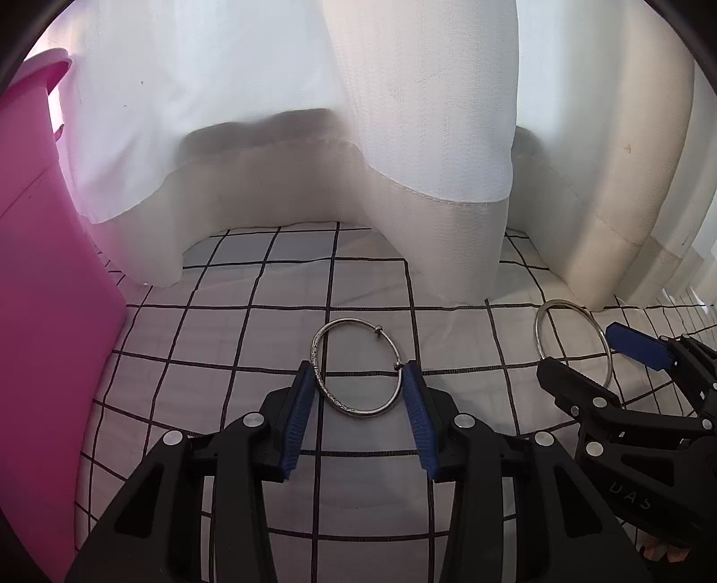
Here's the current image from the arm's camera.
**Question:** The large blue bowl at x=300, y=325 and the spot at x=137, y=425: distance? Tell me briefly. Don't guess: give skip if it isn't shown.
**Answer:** skip

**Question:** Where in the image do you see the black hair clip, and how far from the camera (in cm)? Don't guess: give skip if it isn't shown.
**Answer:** skip

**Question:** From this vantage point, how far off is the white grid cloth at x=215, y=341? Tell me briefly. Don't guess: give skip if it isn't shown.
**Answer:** 14.0 centimeters or so.

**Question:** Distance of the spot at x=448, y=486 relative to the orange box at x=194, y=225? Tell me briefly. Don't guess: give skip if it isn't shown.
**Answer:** skip

